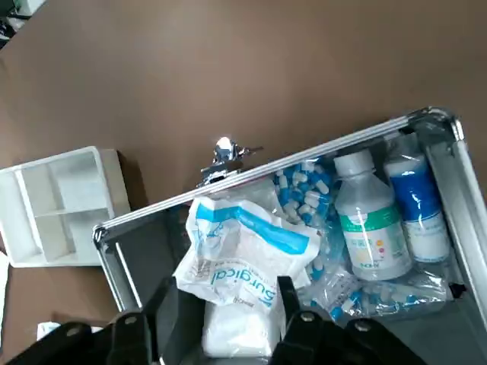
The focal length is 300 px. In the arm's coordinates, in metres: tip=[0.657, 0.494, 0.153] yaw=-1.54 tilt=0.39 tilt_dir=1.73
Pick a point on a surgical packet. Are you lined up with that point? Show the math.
Surgical packet: at (240, 258)
Where the gripper would land: (261, 251)
Gap right in the picture ≈ -0.016 m
Gap up in the picture ≈ -0.009 m
Picture right, in the arm's axes = (cos(yaw), sin(yaw)) = (cos(-1.54), sin(-1.54)) = (0.031, -1.000)
Picture up, in the arm's axes = (-sin(yaw), cos(yaw)) = (1.000, 0.031)
Move = gap right × picture right + gap up × picture up = -0.016 × (0.031, -1.000) + (-0.009) × (1.000, 0.031) = (-0.009, 0.016) m
Goal = tip + move = (0.657, 0.494) + (-0.009, 0.016) = (0.648, 0.510) m
Distance to move = √((-0.009)² + 0.016²) = 0.018 m
Lined up (within 0.02 m)? 0.018 < 0.02, so yes
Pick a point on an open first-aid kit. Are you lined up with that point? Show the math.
Open first-aid kit: at (426, 122)
Where the gripper would land: (261, 251)
Gap right in the picture ≈ 0.089 m
Gap up in the picture ≈ 0.084 m
Picture right, in the arm's axes = (cos(yaw), sin(yaw)) = (cos(-1.54), sin(-1.54)) = (0.031, -1.000)
Picture up, in the arm's axes = (-sin(yaw), cos(yaw)) = (1.000, 0.031)
Move = gap right × picture right + gap up × picture up = 0.089 × (0.031, -1.000) + 0.084 × (1.000, 0.031) = (0.087, -0.086) m
Goal = tip + move = (0.657, 0.494) + (0.087, -0.086) = (0.744, 0.408) m
Distance to move = √(0.087² + (-0.086)²) = 0.122 m
Lined up (within 0.02 m)? 0.122 ≥ 0.02, so no
